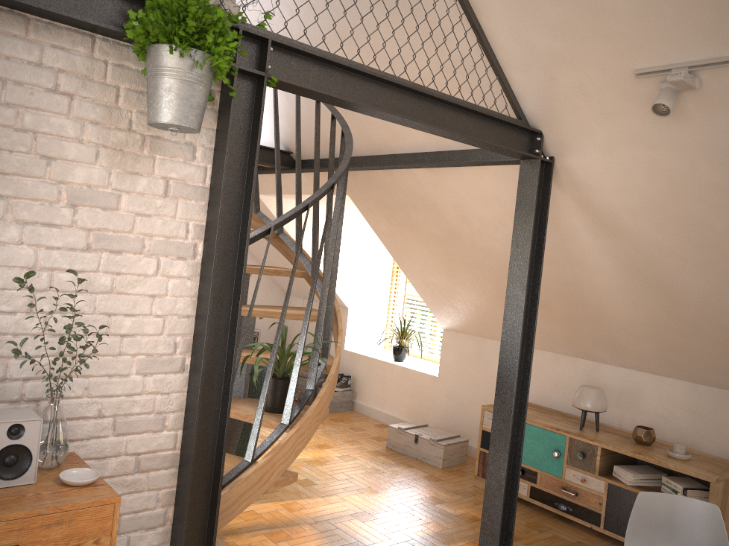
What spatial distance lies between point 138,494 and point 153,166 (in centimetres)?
118

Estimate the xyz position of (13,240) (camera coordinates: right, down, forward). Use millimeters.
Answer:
(-1098, -101, 2066)

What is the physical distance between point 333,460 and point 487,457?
1.25 metres

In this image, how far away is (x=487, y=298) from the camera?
213 inches

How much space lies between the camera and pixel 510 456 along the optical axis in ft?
12.4

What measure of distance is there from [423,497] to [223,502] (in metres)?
2.43

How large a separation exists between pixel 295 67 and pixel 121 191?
854 mm

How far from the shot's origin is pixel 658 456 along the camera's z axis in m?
4.28

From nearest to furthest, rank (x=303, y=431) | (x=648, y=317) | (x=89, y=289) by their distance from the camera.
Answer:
(x=89, y=289) → (x=303, y=431) → (x=648, y=317)

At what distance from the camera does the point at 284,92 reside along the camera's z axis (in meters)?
4.86

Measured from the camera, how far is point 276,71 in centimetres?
257

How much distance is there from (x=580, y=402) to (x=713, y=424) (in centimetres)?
86

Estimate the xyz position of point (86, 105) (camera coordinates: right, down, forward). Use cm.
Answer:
(-92, -55, 216)

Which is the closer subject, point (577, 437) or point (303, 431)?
point (303, 431)

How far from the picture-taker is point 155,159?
2.33 m

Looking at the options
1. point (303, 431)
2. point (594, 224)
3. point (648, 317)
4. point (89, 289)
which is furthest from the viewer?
point (648, 317)

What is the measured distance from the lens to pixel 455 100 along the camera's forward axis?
124 inches

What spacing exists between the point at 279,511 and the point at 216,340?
2238 millimetres

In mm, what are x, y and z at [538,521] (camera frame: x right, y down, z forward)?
(1214, 1729, 4665)

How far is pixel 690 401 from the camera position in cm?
461

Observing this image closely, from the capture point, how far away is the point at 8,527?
1.71 metres

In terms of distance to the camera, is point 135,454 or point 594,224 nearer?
point 135,454

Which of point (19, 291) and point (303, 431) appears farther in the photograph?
point (303, 431)
